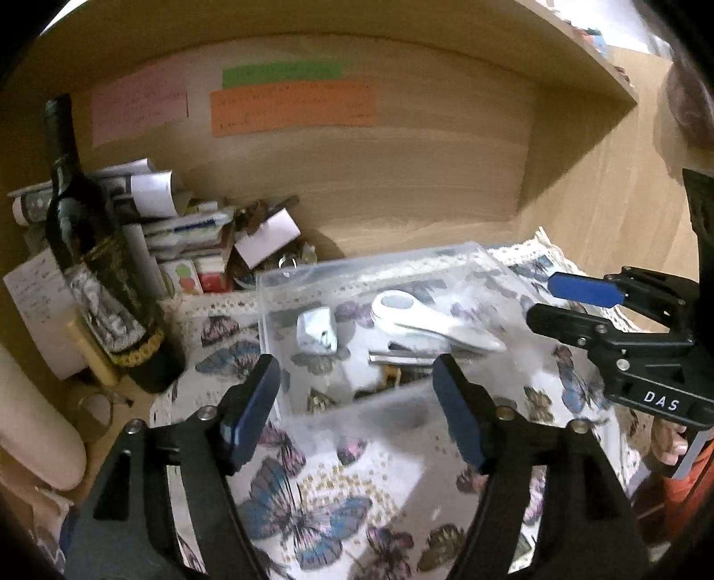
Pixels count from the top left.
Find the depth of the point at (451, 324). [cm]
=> 26.7 centimetres
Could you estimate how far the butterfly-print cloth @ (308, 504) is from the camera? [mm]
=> 148 millimetres
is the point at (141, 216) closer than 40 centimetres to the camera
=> yes
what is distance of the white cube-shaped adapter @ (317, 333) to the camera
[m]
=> 0.247 metres
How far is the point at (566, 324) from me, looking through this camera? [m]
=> 0.116 metres
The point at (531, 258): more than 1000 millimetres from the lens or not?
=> no
